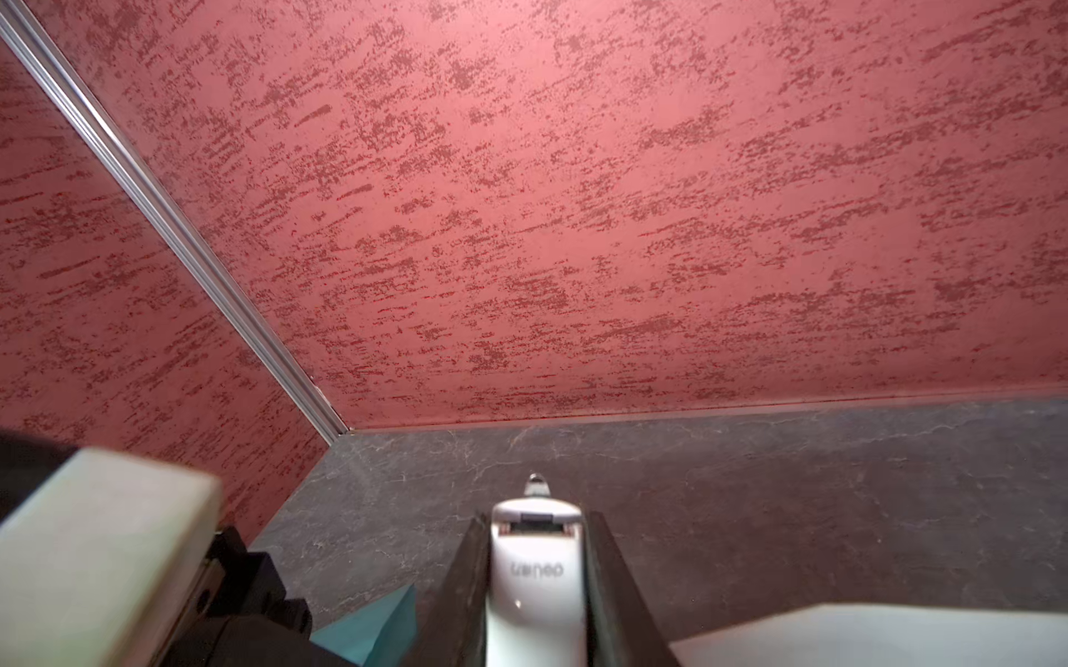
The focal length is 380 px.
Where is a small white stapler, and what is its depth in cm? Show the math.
Pixel: (534, 577)
Edge pixels: (490, 570), (584, 570)
Span in pixels = 584 - 490 = 94 px
Real span ~ 1.9 cm
Distance = focal length * real span / span in pixels = 380 * 1.9 / 94 = 7.7 cm
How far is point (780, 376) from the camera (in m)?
0.450
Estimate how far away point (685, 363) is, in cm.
47.9
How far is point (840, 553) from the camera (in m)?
0.319
